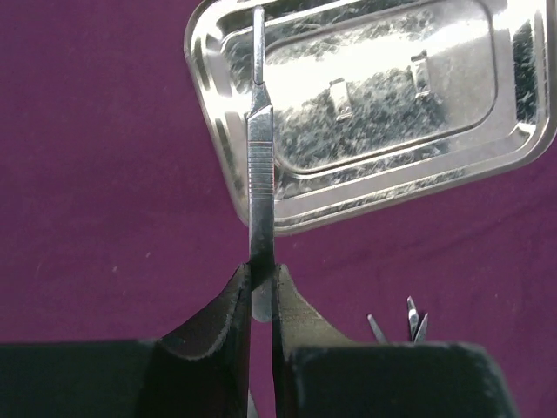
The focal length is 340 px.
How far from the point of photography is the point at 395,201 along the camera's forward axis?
0.260 meters

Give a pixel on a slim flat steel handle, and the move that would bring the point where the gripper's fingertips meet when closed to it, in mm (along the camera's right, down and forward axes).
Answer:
[260,148], offset (0, -47, -25)

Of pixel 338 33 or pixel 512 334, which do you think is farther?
pixel 512 334

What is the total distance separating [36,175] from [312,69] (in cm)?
20.7

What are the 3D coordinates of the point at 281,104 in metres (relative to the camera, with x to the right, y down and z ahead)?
(-0.002, -0.075, 0.237)

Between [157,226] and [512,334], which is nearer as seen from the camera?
[157,226]

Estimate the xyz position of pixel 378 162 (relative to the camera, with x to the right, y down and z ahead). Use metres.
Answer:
(0.070, -0.037, 0.253)

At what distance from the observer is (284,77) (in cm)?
23.2

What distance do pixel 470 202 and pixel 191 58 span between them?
23.4 centimetres

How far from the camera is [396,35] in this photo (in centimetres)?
23.0

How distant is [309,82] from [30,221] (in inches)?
8.84

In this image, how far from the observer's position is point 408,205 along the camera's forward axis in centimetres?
26.4

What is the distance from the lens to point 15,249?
0.818 ft

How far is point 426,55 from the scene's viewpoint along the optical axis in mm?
235

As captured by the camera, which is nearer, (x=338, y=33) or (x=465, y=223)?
(x=338, y=33)

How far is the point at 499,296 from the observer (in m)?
0.294

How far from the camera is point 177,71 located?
0.226 m

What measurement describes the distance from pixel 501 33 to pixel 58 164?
1.065 feet
